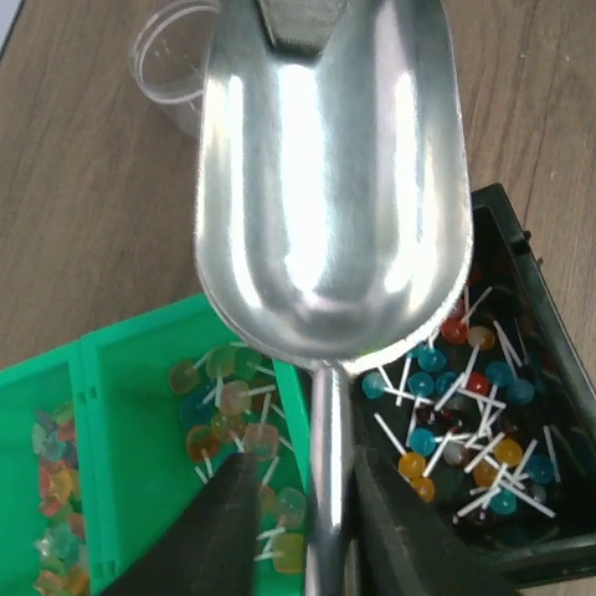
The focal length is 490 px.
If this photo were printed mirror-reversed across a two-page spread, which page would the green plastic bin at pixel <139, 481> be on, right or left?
Right

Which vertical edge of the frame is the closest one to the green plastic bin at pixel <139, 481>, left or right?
Left

